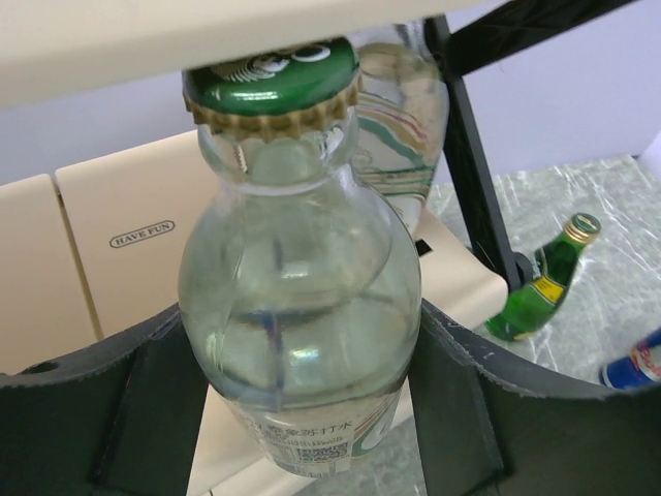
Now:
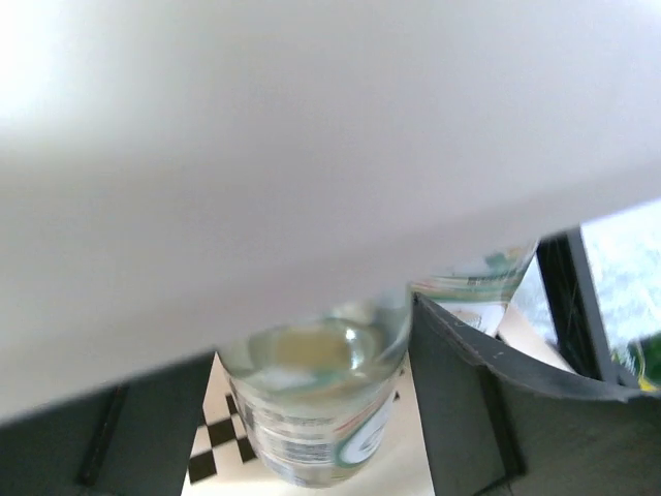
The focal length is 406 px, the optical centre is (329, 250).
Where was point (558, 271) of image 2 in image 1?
[466, 178]
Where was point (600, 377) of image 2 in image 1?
[503, 263]
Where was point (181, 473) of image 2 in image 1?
on the gripper
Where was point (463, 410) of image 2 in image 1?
on the gripper
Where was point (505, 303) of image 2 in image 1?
[420, 199]
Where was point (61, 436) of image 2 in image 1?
on the gripper
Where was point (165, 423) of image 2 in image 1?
on the gripper
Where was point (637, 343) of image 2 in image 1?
[541, 248]
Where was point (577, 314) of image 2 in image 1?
[483, 213]
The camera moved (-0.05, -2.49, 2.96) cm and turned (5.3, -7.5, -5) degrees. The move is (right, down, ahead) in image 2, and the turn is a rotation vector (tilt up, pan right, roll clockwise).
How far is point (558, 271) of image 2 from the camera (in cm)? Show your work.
In image 1: (466, 178)
Lens distortion: small
With the camera's turn undone = (466, 178) rotated by (-5.3, 7.5, 5) degrees = (531, 228)
Shift in y = 228 - 271 = -43 px
Pixels from centre = 228 - 250 = -22 px
Depth = (focal length * move down - pixels from centre * move ahead) / shift = (406 * (-2.49) - (-22) * 2.96) / (-43) = (-1010.94 - (-65.12)) / (-43) = -945.82 / (-43) = 22.0 cm
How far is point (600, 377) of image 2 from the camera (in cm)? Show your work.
In image 1: (503, 263)
Lens distortion: small
With the camera's turn undone = (503, 263) rotated by (-5.3, 7.5, 5) degrees = (568, 322)
Shift in y = 322 - 377 = -55 px
Pixels from centre = 322 - 250 = 72 px
Depth = (focal length * move down - pixels from centre * move ahead) / shift = (406 * (-2.49) - 72 * 2.96) / (-55) = (-1010.94 - 213.12) / (-55) = -1224.06 / (-55) = 22.3 cm
